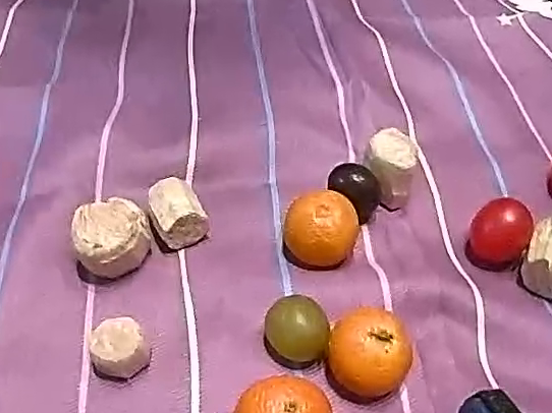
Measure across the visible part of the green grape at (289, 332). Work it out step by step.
True span ≈ 2.7 cm
Endpoints: (263, 332), (330, 332)
Apparent span = 330 − 263 = 67 px
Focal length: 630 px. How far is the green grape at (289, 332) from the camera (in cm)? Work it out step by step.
Distance = focal length × true span ÷ apparent span = 630 × 2.7 ÷ 67 = 25.4 cm
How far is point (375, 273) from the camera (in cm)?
27.4
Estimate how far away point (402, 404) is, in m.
0.237
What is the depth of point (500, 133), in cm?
34.3
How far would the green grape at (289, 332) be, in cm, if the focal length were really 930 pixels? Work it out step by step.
Distance = focal length × true span ÷ apparent span = 930 × 2.7 ÷ 67 = 37.5 cm
